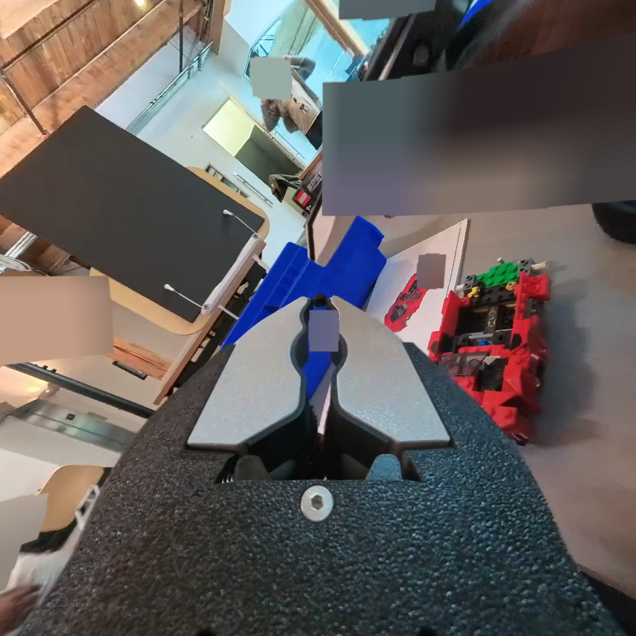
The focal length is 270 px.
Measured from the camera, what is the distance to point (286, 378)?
8.2cm

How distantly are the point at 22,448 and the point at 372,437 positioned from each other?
5.487m

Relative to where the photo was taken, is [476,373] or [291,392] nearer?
[291,392]

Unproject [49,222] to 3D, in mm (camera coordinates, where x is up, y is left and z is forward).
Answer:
(183, 514, 510)

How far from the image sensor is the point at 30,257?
3967 millimetres

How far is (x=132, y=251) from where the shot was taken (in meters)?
0.536

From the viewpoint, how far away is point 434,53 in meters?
0.097

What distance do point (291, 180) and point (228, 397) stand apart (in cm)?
359.5

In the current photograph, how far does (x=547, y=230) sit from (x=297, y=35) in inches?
240.83

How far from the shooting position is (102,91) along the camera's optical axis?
11.227ft

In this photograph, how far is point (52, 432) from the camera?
162.86 inches

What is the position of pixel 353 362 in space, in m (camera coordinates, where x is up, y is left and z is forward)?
(-0.015, -0.012, 0.087)

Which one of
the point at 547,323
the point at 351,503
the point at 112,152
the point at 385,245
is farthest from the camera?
the point at 112,152

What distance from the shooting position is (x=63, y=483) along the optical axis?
56.07 inches

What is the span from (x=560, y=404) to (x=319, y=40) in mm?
6099

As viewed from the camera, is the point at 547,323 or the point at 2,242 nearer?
the point at 547,323

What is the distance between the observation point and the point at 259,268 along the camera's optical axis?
187.8cm

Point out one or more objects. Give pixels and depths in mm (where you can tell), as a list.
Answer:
- white booklet [423,309]: 270 mm
- blue bin [344,265]: 350 mm
- red car [488,347]
- green plate [499,273]: 202 mm
- dark tabletop [120,206]: 545 mm
- grey table [585,378]: 141 mm
